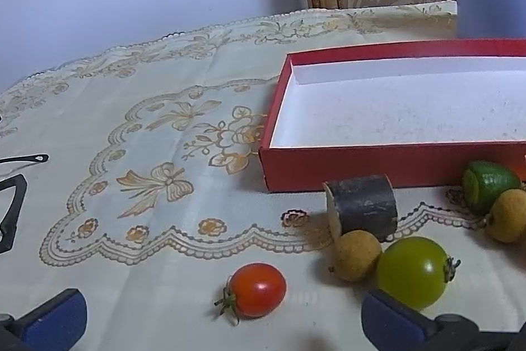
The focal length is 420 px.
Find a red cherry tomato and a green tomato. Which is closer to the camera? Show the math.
Red cherry tomato: at (256, 290), depth ~ 19.3 cm
Green tomato: at (415, 270), depth ~ 16.6 cm
Depths: 16.6 < 19.3
Answer: green tomato
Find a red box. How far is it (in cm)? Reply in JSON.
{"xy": [412, 110], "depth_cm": 32.1}
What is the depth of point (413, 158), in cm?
23.2
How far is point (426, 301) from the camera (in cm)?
16.6
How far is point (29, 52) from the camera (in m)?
0.989
